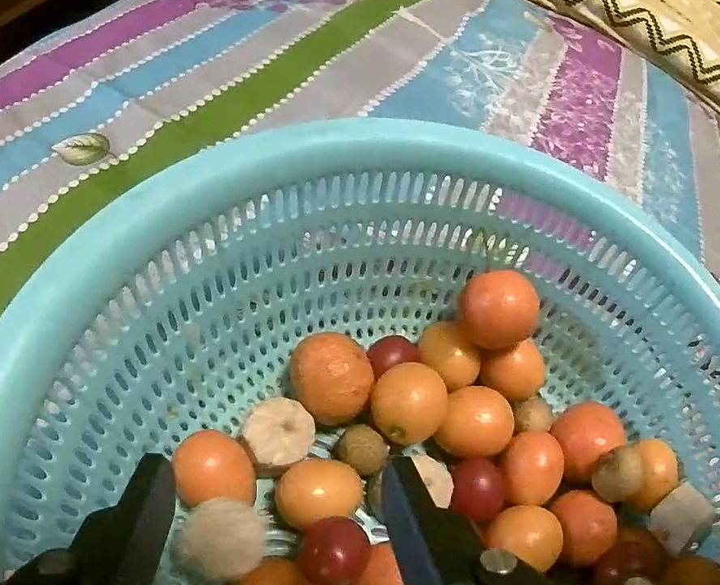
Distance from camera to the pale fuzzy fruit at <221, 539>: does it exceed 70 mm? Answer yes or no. Yes.
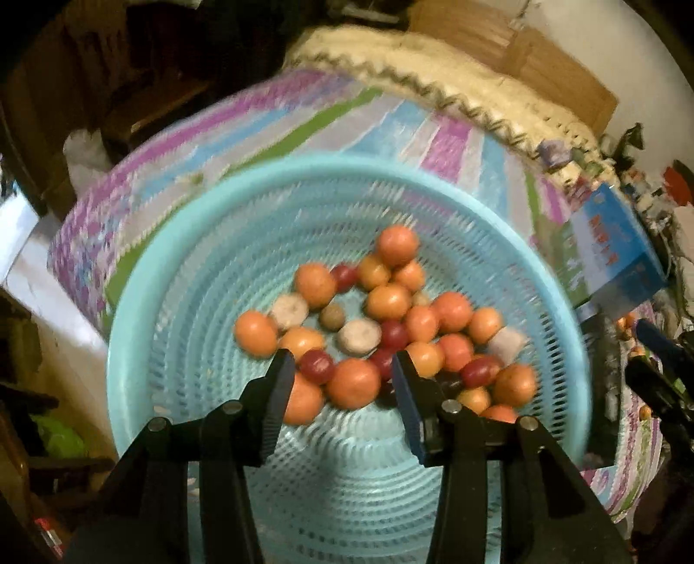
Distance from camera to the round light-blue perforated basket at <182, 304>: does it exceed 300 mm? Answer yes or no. No.
